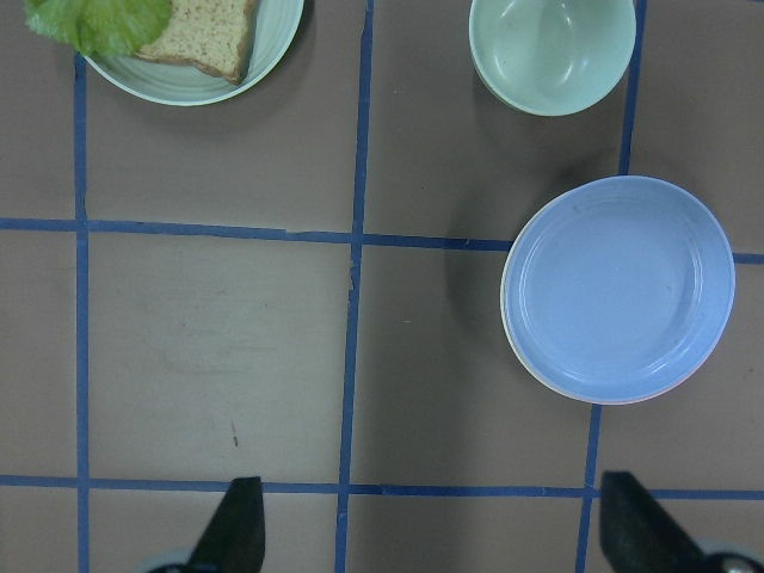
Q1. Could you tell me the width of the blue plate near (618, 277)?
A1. 209 millimeters

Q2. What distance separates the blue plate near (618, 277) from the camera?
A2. 516 millimeters

